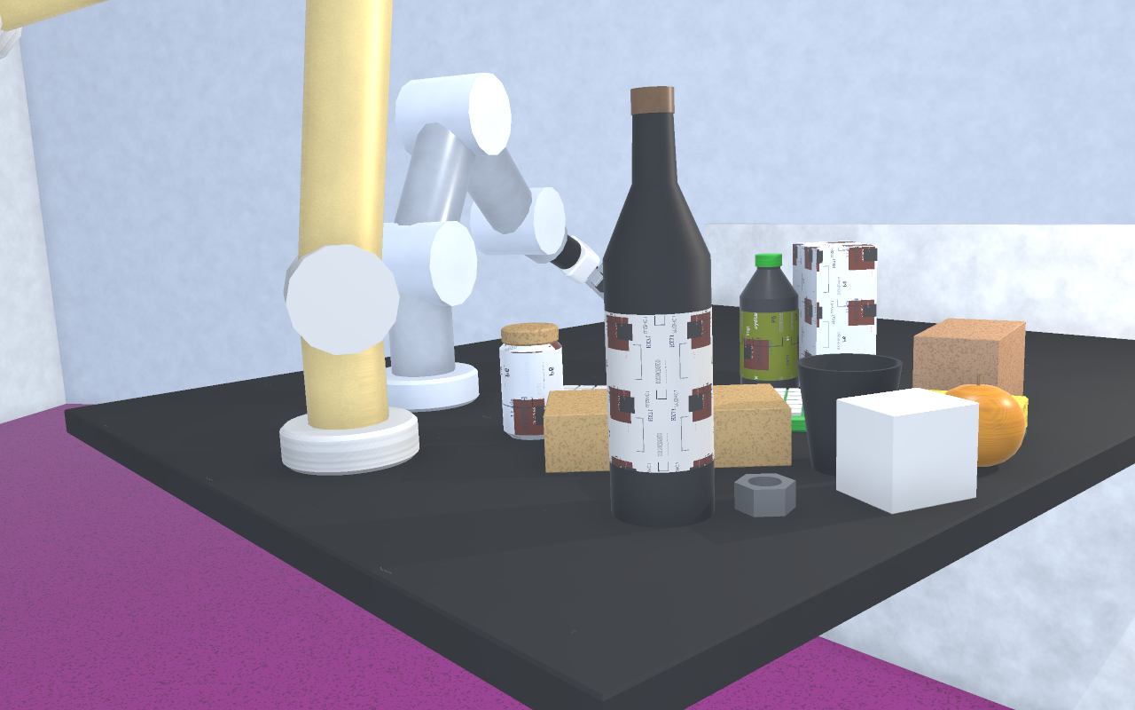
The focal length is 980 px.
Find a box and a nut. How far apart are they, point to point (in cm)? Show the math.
Box: pixel (907, 449), depth ≈ 69.1 cm
Nut: pixel (764, 494), depth ≈ 69.7 cm
Offset in the image plane ≈ 10.4 cm
Depth offset = 69.7 − 69.1 = 0.6 cm
Total distance = √(offset in the image plane² + depth offset²) = √(10.4² + 0.6²) = 10.4 cm
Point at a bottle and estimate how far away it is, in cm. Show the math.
Location: (769, 327)
Edges: (739, 321), (798, 321)
Span in pixels = 798 − 739 = 59 px
True span ≈ 6.4 cm
Depth = focal length × true span / span in pixels = 980 × 6.4 / 59 = 106.3 cm
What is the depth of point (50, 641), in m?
1.935
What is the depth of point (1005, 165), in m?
3.202
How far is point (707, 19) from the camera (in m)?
3.346
